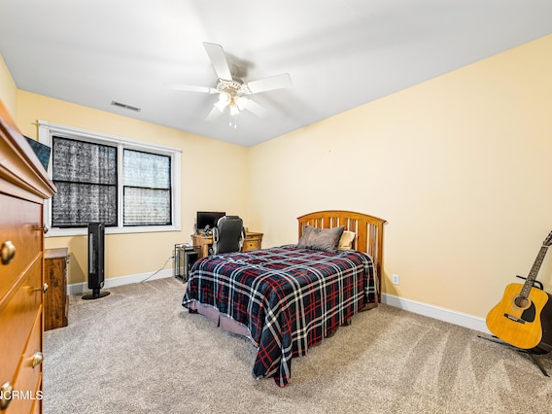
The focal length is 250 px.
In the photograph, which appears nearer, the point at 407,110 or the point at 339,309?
the point at 339,309

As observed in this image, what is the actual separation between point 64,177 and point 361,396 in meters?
4.35

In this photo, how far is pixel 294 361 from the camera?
1.97 metres

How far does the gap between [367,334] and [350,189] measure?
194cm

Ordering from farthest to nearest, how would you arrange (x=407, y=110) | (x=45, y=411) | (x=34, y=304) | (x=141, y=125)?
(x=141, y=125), (x=407, y=110), (x=45, y=411), (x=34, y=304)

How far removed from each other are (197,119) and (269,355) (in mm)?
3489

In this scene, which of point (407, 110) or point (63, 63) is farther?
point (407, 110)

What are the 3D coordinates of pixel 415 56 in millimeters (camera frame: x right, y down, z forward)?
(1389, -1502, 2520)

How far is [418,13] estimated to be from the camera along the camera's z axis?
78.7 inches

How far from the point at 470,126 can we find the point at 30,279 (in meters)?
3.55

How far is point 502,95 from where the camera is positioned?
97.0 inches

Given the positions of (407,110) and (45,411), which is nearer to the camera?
(45,411)

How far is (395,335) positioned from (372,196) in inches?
67.0

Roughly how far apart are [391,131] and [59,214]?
4680 millimetres

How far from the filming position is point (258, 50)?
91.5 inches

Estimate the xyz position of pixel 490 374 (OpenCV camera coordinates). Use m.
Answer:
(1.56, 1.22, 1.86)

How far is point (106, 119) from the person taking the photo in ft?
11.9

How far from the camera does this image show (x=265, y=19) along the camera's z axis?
1996mm

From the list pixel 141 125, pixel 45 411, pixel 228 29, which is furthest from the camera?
pixel 141 125

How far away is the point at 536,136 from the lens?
2.29 metres

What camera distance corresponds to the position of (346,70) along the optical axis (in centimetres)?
272

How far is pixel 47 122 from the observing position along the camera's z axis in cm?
314

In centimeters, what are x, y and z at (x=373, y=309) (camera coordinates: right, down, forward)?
(118, 124, 304)
